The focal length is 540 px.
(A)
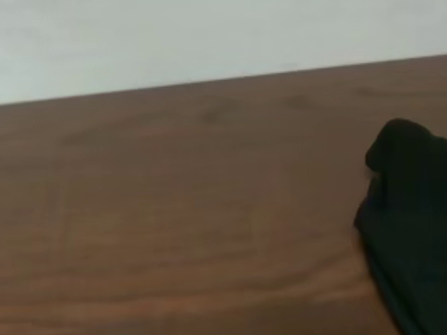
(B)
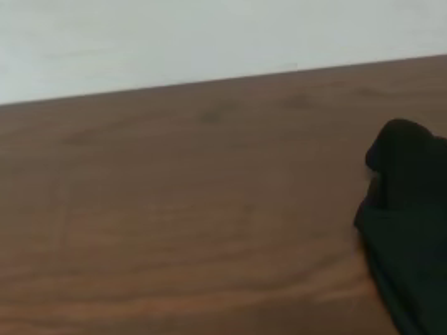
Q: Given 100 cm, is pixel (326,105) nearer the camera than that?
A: yes
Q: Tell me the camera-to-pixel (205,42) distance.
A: roughly 59.5 cm
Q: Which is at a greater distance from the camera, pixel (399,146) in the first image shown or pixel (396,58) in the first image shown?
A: pixel (396,58) in the first image shown
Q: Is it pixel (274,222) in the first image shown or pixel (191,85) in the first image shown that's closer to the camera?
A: pixel (274,222) in the first image shown
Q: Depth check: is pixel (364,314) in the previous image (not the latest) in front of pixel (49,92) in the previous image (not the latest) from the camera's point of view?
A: yes
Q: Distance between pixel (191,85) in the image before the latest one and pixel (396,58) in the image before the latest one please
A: roughly 24.1 cm
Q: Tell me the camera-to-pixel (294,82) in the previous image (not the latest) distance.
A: roughly 59.6 cm
